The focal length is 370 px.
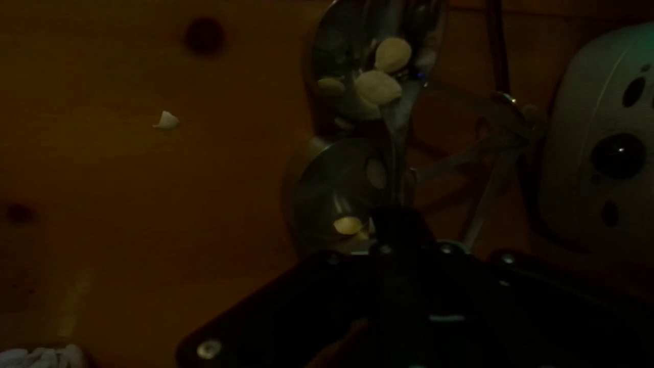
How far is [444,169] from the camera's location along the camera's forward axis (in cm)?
21.8

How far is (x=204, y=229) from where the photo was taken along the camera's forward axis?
21.3 centimetres

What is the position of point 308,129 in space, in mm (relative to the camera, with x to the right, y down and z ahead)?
(-13, -33, 217)

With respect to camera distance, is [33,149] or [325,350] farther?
[33,149]

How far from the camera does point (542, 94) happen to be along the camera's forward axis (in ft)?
0.852

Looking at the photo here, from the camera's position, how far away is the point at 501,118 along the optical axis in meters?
0.208

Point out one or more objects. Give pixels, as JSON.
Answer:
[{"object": "shiny spoon", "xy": [401, 115]}]

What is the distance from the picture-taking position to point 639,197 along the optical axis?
0.205 meters

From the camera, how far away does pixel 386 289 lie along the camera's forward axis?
3.85 inches

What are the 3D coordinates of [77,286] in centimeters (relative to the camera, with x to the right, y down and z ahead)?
(-13.4, 5.4, 20.0)

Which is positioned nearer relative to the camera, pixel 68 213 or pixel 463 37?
pixel 68 213

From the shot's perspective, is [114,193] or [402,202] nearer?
[402,202]

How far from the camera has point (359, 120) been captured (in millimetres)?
211

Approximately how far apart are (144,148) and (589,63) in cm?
27.0

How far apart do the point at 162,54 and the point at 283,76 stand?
0.060m

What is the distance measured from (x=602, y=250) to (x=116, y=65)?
304 mm

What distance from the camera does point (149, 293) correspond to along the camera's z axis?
214mm

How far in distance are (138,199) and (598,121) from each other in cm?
26.2
